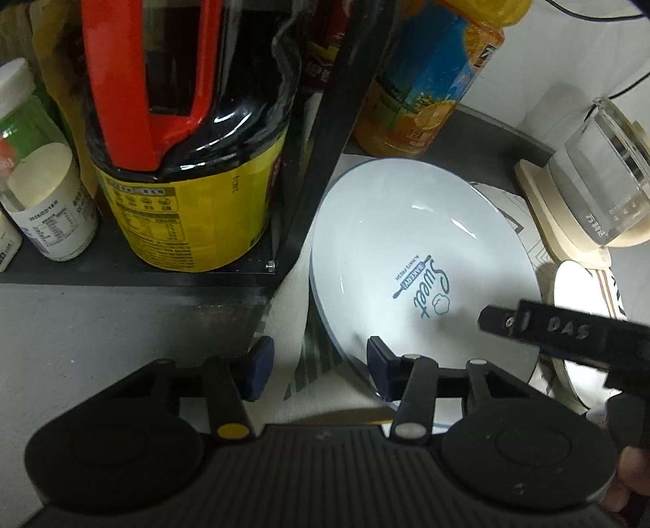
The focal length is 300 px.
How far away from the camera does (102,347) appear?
0.145 meters

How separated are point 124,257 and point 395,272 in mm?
183

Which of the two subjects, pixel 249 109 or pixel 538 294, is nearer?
pixel 249 109

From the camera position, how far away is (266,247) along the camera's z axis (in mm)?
174

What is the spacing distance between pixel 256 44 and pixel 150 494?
123mm

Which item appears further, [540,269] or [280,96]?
[540,269]

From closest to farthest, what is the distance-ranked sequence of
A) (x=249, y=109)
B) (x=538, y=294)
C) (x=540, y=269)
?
1. (x=249, y=109)
2. (x=538, y=294)
3. (x=540, y=269)

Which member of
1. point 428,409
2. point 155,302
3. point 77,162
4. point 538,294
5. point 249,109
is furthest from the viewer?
point 538,294

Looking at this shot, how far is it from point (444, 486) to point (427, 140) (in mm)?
268

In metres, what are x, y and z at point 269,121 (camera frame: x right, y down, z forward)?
(-0.019, -0.054, 0.100)

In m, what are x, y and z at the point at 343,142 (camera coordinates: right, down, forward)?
(0.006, -0.039, 0.087)

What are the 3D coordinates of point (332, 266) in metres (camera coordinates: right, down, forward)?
(0.006, -0.002, 0.179)

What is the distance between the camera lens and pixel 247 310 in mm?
182

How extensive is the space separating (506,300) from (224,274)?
0.713 ft

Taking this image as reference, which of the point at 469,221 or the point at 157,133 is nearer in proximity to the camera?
the point at 157,133

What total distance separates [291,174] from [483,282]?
0.182 metres

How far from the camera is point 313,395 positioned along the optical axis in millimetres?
166

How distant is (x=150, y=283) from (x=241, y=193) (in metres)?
0.094

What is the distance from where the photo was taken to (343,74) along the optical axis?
0.214 ft

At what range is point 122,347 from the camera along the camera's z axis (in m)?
0.149

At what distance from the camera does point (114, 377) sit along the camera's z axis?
14.0 cm

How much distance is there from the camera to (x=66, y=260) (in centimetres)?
14.2

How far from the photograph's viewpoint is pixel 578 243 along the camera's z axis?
28.2 centimetres
